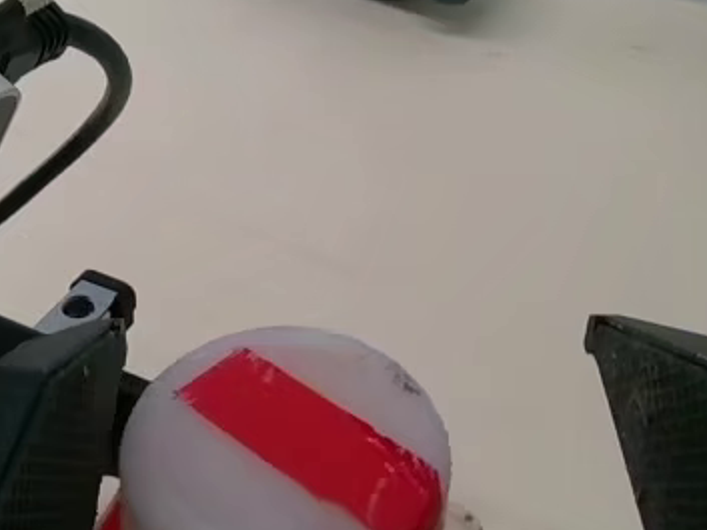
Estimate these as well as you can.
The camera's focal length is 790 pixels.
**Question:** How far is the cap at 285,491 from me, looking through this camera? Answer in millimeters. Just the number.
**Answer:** 88

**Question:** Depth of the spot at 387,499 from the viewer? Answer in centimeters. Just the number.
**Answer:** 8.9

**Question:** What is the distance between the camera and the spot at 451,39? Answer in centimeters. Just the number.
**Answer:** 56.7

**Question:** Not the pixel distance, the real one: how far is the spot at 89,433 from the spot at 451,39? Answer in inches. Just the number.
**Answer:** 20.8

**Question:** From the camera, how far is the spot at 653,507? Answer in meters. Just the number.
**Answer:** 0.090

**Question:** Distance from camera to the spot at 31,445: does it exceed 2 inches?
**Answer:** yes

